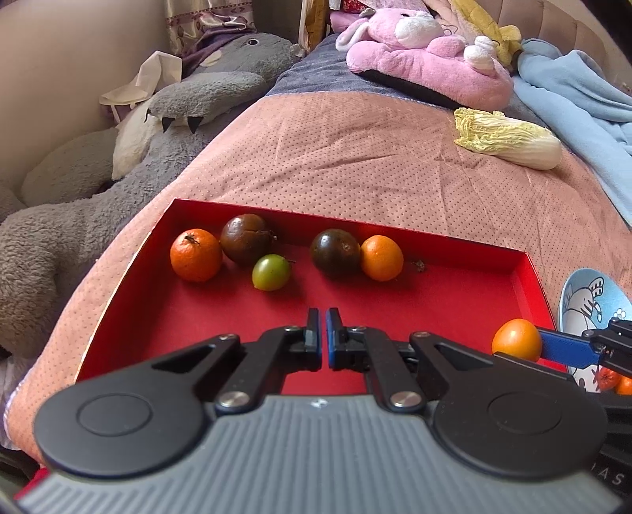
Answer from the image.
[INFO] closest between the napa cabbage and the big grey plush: the napa cabbage
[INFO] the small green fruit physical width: 1.1 in
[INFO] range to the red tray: 8.9 in
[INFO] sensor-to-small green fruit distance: 8.0 in
